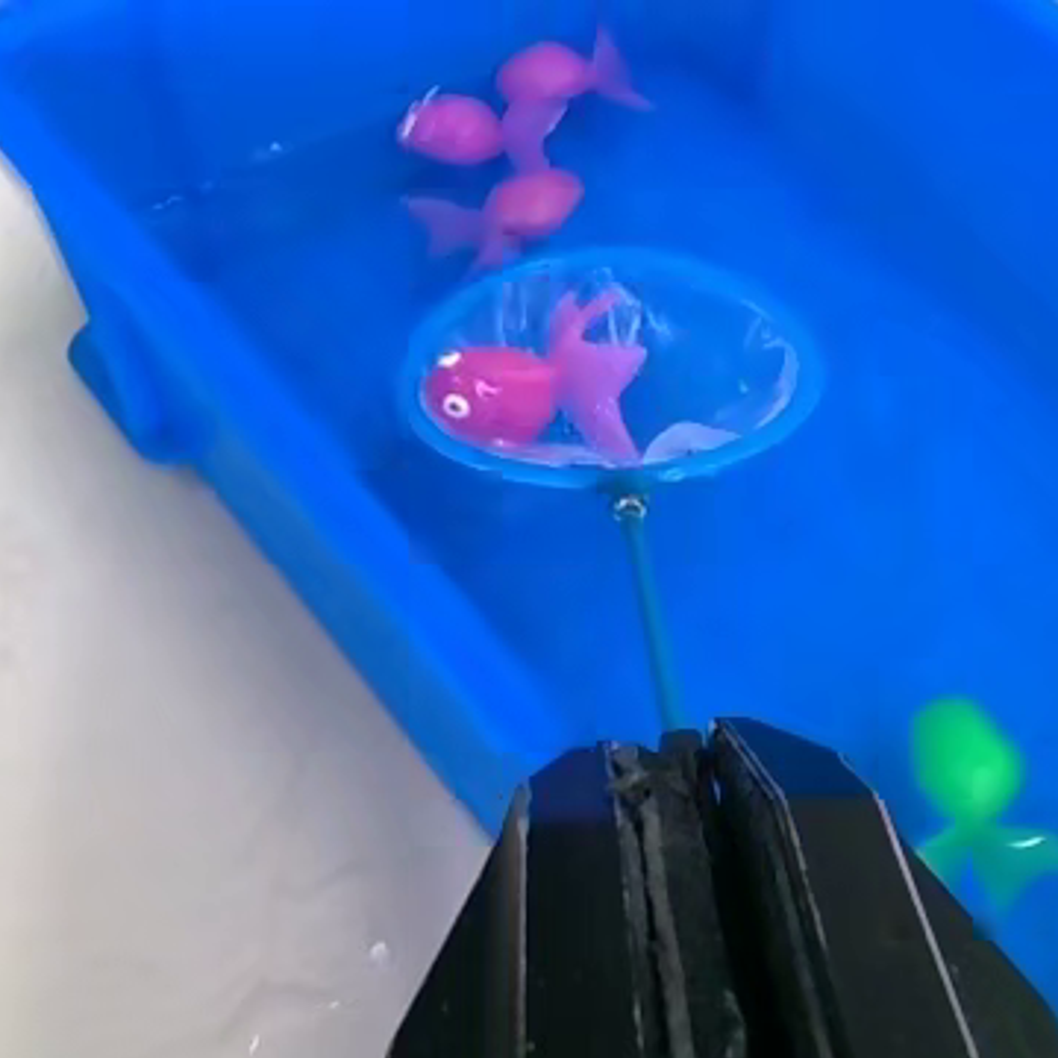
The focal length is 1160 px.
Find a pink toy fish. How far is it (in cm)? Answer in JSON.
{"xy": [495, 386], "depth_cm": 21.4}
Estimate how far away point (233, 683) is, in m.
0.238
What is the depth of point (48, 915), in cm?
21.5
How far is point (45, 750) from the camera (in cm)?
22.9
